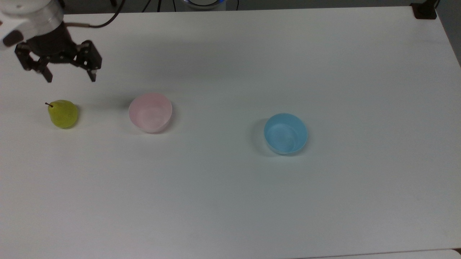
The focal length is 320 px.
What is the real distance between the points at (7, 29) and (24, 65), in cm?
15.9
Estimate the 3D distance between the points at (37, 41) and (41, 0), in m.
0.085
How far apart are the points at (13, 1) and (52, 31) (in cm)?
8.2
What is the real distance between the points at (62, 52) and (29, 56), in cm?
8.7
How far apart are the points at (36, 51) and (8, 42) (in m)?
0.070
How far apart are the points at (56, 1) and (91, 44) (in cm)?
11.0
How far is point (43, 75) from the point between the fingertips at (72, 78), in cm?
5.6
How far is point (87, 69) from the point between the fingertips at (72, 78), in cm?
6.6
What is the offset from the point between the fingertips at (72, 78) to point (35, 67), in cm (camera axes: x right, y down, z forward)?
-4.9, -1.4, -5.2
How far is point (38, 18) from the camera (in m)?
0.511
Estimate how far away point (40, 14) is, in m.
0.508
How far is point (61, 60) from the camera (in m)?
0.639
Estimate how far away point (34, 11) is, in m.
0.499
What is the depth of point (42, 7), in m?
0.504
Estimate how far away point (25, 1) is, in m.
0.483
